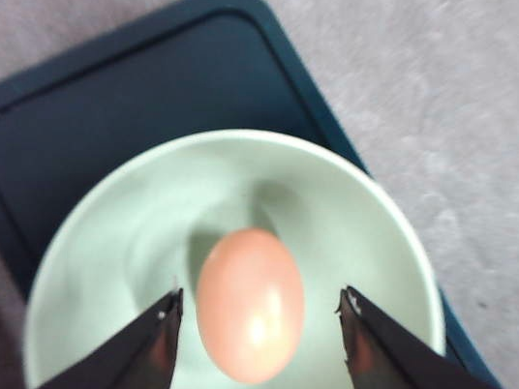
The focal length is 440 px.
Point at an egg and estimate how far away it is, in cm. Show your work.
Location: (250, 313)
Opposite edges: (249, 228), (249, 382)
Apparent size = 382 - 228 = 154 px
Actual size: about 5.7 cm
Depth = focal length * actual size / apparent size = 440 * 5.7 / 154 = 16.3 cm
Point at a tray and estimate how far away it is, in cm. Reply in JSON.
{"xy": [209, 63], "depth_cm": 22.3}
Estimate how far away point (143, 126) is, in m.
0.214
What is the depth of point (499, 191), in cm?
23.5
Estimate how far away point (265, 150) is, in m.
0.165
